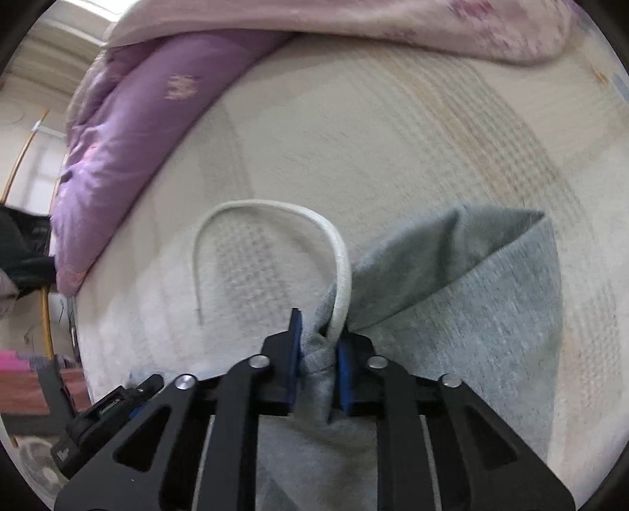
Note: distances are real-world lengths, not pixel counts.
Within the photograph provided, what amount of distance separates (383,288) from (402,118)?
0.360 ft

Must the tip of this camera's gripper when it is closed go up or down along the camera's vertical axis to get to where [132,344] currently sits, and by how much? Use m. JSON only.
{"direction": "down", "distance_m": 0.079}

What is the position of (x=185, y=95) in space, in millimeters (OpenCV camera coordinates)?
(-159, -198, 222)

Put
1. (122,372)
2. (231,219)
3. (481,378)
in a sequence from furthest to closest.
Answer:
(122,372) > (231,219) > (481,378)

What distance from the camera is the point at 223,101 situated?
0.212 m

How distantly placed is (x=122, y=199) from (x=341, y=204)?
1.128 ft

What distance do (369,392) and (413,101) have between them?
6.61 inches

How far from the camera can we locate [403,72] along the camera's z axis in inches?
5.33

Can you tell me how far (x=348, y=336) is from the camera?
99mm

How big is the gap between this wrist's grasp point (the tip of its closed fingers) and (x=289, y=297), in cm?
2.8

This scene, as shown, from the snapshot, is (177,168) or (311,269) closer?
(311,269)

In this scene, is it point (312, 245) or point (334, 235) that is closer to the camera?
point (334, 235)

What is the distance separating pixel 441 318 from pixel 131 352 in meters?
0.344

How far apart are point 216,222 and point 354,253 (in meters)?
0.115

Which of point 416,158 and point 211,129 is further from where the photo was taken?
point 211,129

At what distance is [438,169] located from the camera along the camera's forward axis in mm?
121

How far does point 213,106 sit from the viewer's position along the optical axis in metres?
0.218

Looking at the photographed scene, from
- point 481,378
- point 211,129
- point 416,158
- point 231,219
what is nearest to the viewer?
point 481,378

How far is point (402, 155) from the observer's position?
131 mm

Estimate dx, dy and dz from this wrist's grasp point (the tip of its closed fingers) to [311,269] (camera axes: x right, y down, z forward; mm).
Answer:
(-2, -29, 16)

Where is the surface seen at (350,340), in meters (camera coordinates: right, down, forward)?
(0.015, 0.034, 0.095)

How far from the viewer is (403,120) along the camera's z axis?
13.3 centimetres

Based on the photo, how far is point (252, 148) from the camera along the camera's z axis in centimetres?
18.0

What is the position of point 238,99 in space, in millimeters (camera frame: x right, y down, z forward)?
(-76, -157, 200)

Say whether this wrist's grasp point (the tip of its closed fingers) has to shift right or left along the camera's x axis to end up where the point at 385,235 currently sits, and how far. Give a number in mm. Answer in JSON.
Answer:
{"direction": "right", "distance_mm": 38}

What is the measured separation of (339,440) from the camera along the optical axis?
0.369 feet

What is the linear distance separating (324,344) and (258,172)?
133 millimetres
